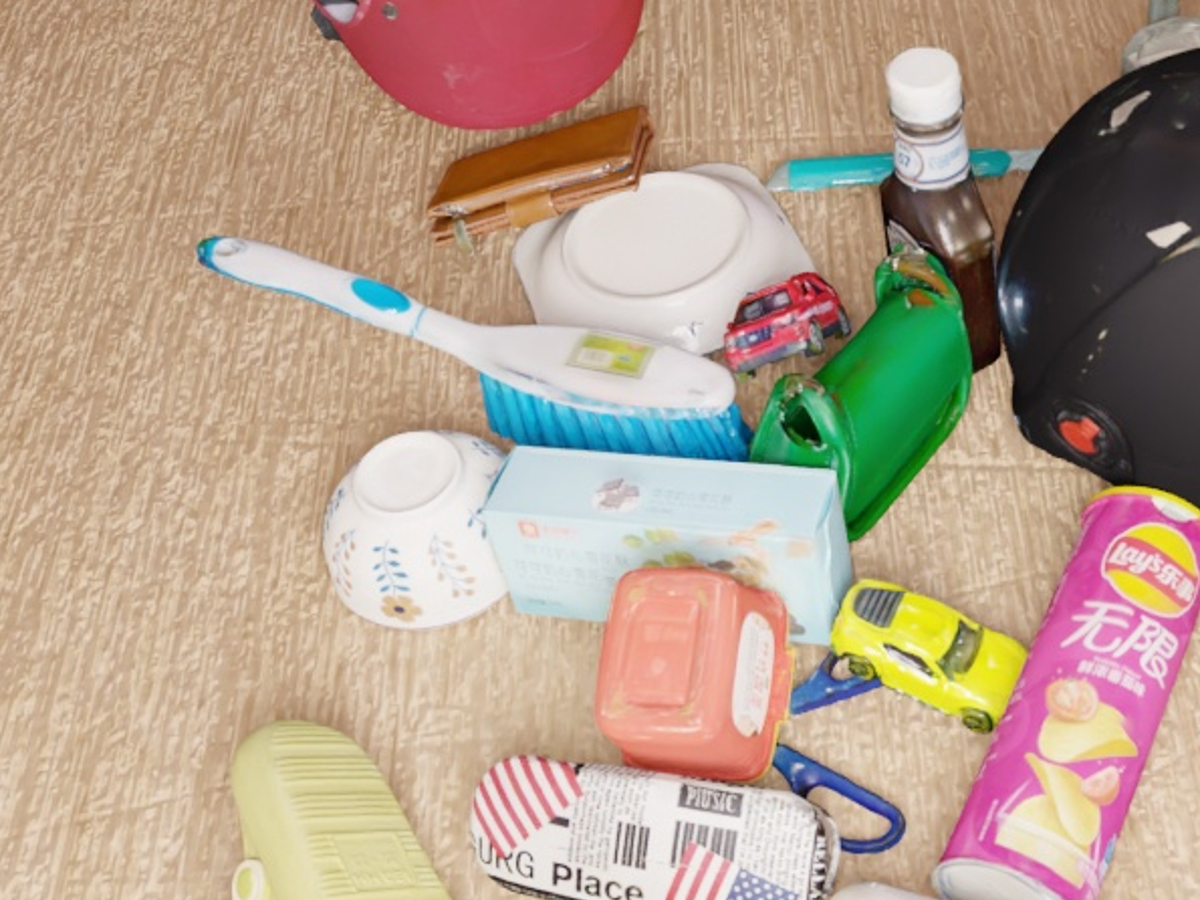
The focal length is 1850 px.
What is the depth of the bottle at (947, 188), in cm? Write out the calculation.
Edges: (910, 48), (976, 370)
Real size ≈ 17.3 cm
Size in pixels = sqrt((976 - 910)^2 + (370 - 48)^2) = 329 px
Depth = focal length * real size / size in pixels = 1850 * 17.3 / 329 = 97.3 cm
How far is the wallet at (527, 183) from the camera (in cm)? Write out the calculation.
Edges: (428, 210), (653, 141)
Real size ≈ 14.2 cm
Size in pixels = sqrt((653 - 428)^2 + (210 - 141)^2) = 235 px
Depth = focal length * real size / size in pixels = 1850 * 14.2 / 235 = 111.8 cm
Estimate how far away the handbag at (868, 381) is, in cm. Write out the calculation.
Edges: (933, 257), (759, 463)
Real size ≈ 13.8 cm
Size in pixels = sqrt((933 - 759)^2 + (463 - 257)^2) = 270 px
Depth = focal length * real size / size in pixels = 1850 * 13.8 / 270 = 94.6 cm
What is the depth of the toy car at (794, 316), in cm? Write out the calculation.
Edges: (720, 355), (842, 303)
Real size ≈ 7.1 cm
Size in pixels = sqrt((842 - 720)^2 + (355 - 303)^2) = 133 px
Depth = focal length * real size / size in pixels = 1850 * 7.1 / 133 = 98.8 cm
